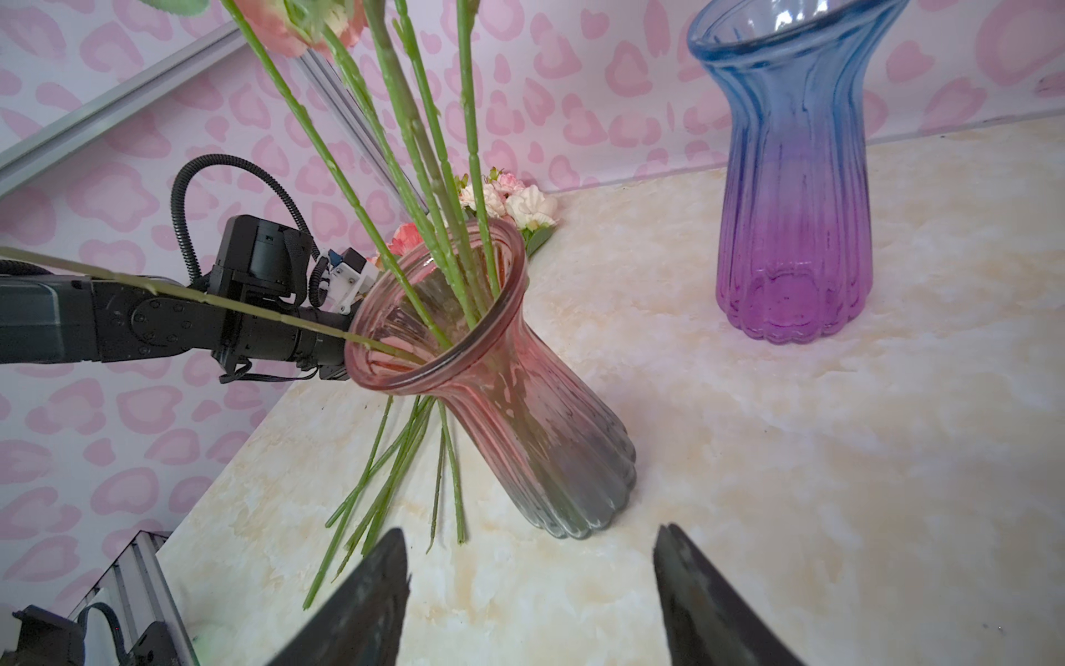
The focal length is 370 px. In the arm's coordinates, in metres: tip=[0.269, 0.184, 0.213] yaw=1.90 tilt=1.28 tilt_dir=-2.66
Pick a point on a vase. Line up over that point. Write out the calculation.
Vase: at (552, 442)
Spot straight below the gripper: (675, 647)
Gap right in the image ≈ -0.029 m
Gap up in the image ≈ 0.082 m
Image right, in the arm's axes = (cos(yaw), sin(yaw)) = (cos(1.90), sin(1.90)) = (-0.323, 0.946)
Image up, in the arm's axes = (-sin(yaw), cos(yaw)) = (-0.946, -0.323)
Move = gap right × image right + gap up × image up = -0.029 × (-0.323, 0.946) + 0.082 × (-0.946, -0.323) = (-0.068, -0.054) m
New position = tip + move = (0.269, 0.184) + (-0.068, -0.054) = (0.201, 0.130) m
Length of the move = √((-0.068)² + (-0.054)²) = 0.087 m
Lined up to begin with (within 0.02 m)? 0.087 ≥ 0.02, so no
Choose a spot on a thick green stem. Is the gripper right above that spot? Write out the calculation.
Thick green stem: at (482, 220)
Spot straight below the gripper: (675, 647)
Gap right in the image ≈ -0.013 m
Gap up in the image ≈ 0.132 m
Image right, in the arm's axes = (cos(yaw), sin(yaw)) = (cos(1.90), sin(1.90)) = (-0.323, 0.946)
Image up, in the arm's axes = (-sin(yaw), cos(yaw)) = (-0.946, -0.323)
Move = gap right × image right + gap up × image up = -0.013 × (-0.323, 0.946) + 0.132 × (-0.946, -0.323) = (-0.121, -0.055) m
New position = tip + move = (0.269, 0.184) + (-0.121, -0.055) = (0.148, 0.129) m
Length of the move = √((-0.121)² + (-0.055)²) = 0.133 m
Lined up (within 0.02 m)? 0.133 ≥ 0.02, so no
